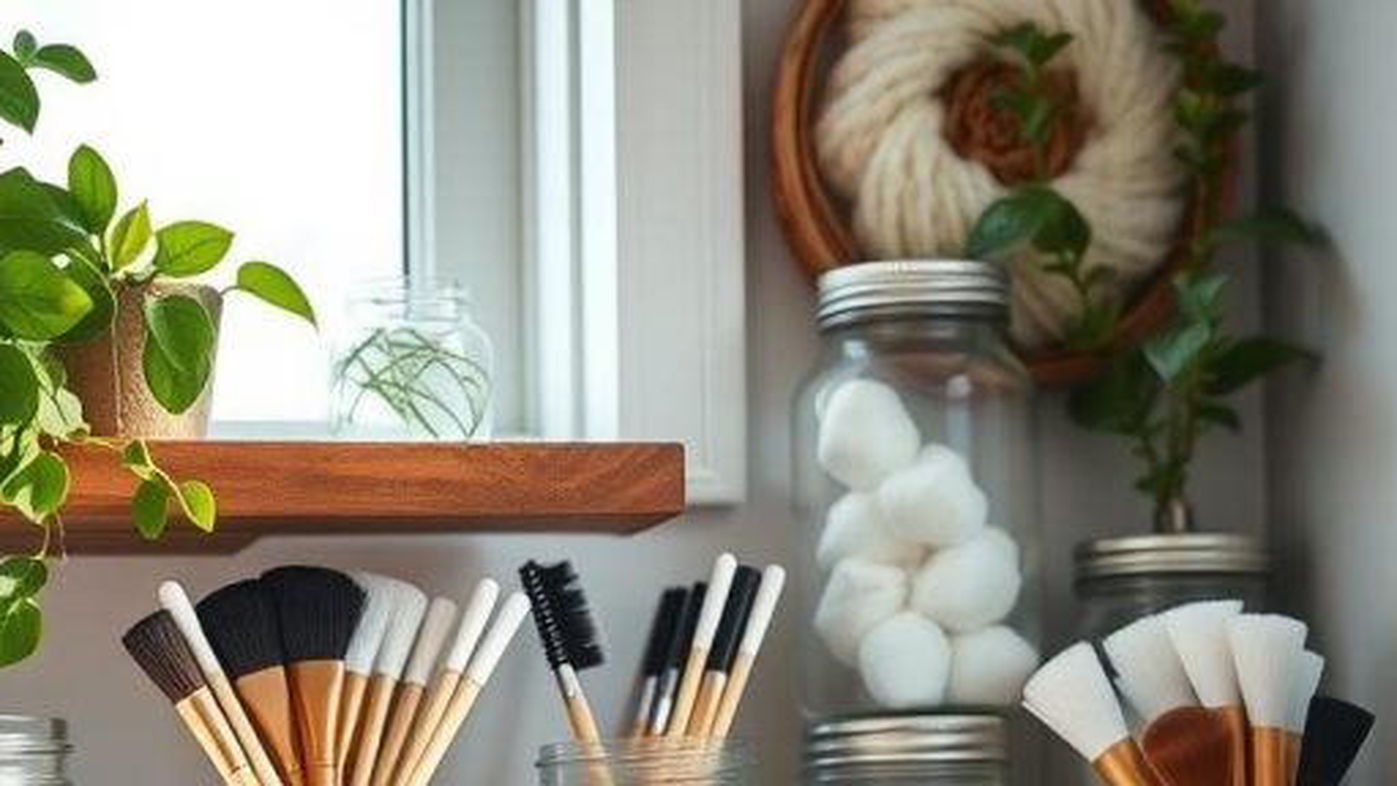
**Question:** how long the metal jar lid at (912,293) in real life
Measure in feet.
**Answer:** 0.2

